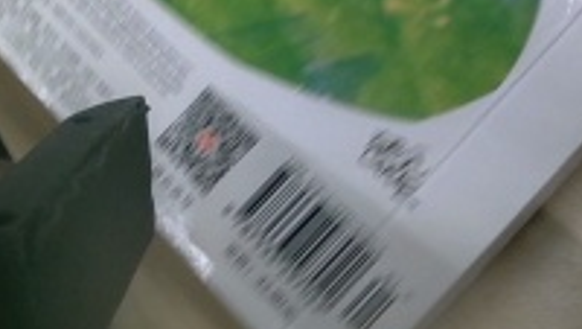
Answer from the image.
Along the viewing direction, how far away is pixel [219, 263]? It's about 11.1cm away.
Has pixel [446, 30] got more than 4.2cm of space between it and the camera? yes
How far away does pixel [181, 310] sit from the point where this was shot? 14.3cm or so.
depth from camera for pixel [548, 80] 9.2cm or so.
